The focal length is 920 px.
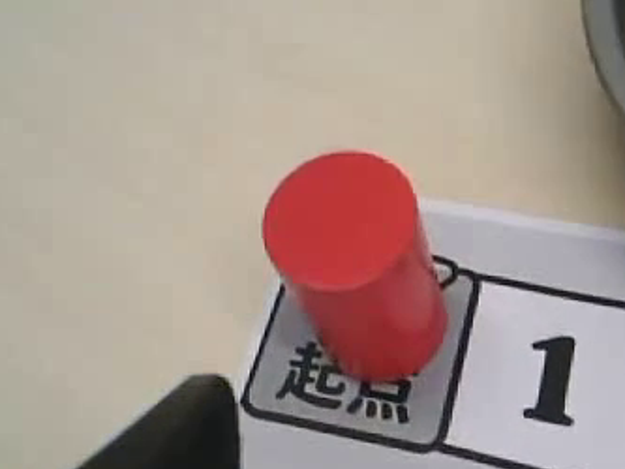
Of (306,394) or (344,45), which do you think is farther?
(344,45)

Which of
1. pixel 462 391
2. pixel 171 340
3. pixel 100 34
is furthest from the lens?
pixel 100 34

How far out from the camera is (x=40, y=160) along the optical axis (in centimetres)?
29.4

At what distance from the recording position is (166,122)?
11.48 inches

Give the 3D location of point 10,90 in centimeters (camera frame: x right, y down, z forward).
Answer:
(-9.6, -4.6, 31.1)

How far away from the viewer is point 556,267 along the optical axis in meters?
0.240

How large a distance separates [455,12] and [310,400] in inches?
5.25

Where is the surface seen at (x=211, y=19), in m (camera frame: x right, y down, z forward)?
(-0.033, -0.071, 0.309)

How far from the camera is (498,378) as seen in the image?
9.02 inches

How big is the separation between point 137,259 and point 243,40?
0.082m

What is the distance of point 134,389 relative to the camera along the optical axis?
9.82 inches

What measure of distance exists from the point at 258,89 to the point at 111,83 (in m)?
0.048

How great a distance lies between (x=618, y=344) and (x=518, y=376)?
0.026m

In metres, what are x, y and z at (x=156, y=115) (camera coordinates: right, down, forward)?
(-0.048, -0.037, 0.293)

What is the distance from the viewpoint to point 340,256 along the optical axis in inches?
7.60

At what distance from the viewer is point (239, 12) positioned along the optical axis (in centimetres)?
30.9

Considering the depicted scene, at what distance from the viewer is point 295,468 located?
23.0cm

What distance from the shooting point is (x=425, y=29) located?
29.0 centimetres

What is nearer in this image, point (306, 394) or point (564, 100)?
point (306, 394)

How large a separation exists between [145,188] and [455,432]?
0.388 feet

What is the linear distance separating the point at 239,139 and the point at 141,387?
7.9cm

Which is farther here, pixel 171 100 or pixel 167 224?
pixel 171 100

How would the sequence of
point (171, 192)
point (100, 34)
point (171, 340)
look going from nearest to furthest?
point (171, 340) → point (171, 192) → point (100, 34)
